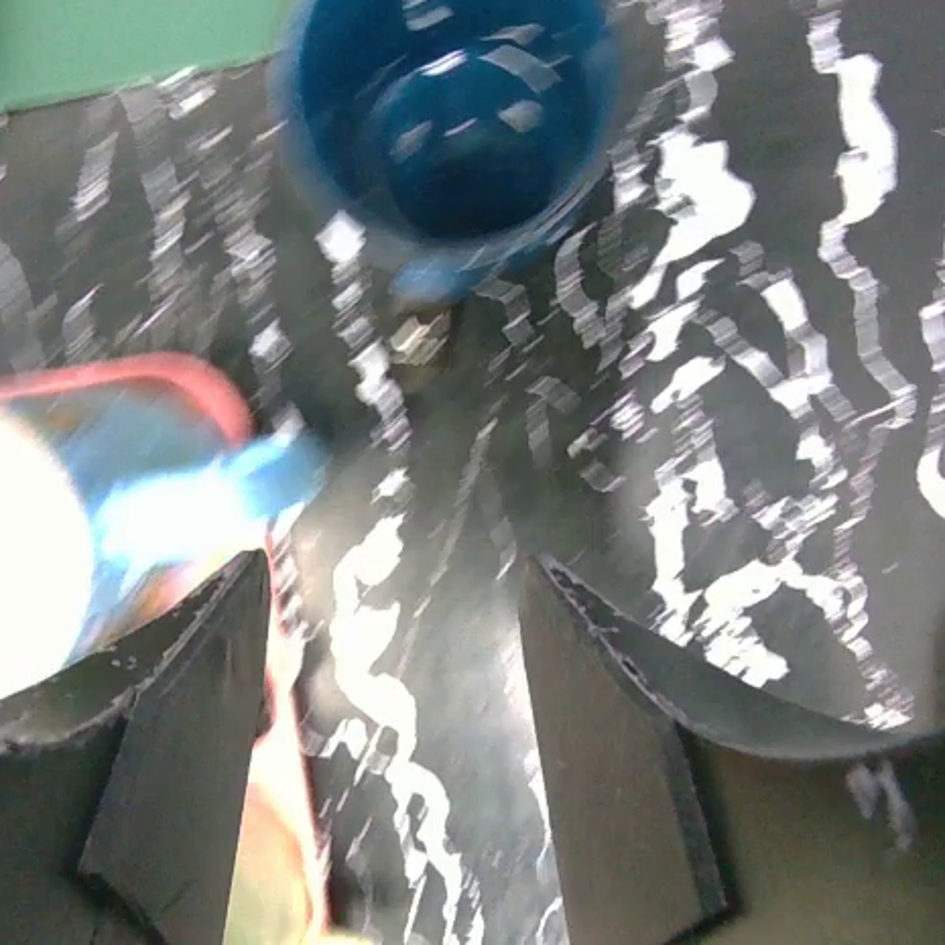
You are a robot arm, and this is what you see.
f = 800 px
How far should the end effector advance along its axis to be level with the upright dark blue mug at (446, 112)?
0.186 m

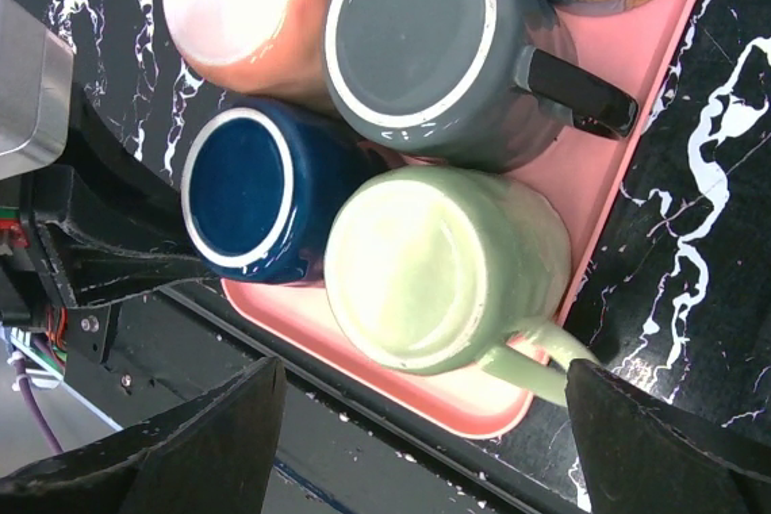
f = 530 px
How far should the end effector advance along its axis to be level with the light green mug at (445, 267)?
0.051 m

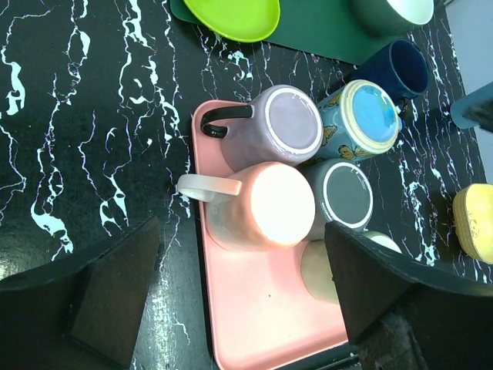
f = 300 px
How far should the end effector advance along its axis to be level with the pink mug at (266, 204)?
0.077 m

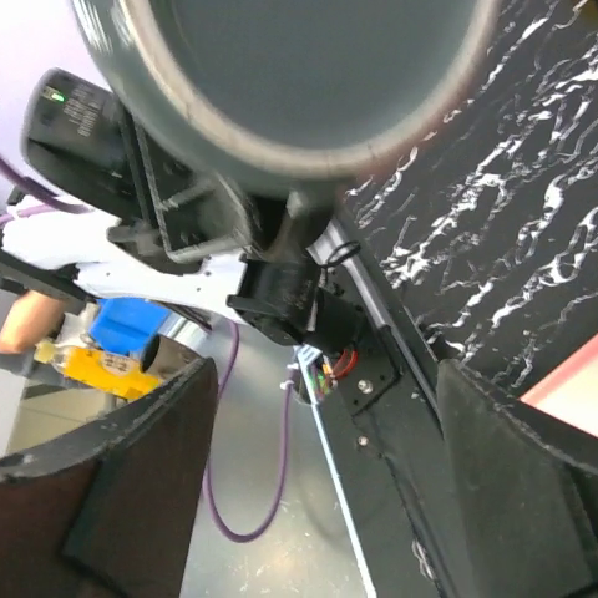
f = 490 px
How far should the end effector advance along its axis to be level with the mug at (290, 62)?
0.014 m

